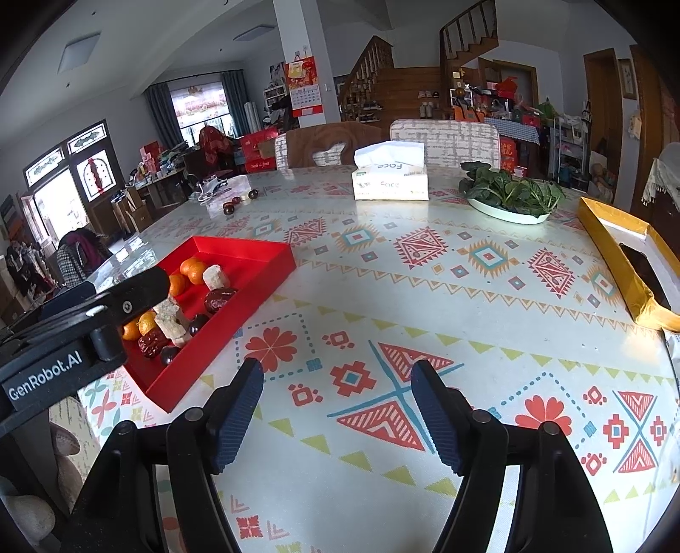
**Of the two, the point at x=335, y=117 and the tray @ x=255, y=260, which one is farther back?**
The point at x=335, y=117

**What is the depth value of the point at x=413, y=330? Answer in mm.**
About 229 millimetres

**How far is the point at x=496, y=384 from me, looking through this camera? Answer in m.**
About 0.169 metres

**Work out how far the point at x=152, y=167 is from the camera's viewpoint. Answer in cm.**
About 312.2 centimetres

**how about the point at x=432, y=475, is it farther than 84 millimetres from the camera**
Yes

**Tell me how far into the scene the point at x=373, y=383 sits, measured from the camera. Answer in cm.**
About 19.6 centimetres

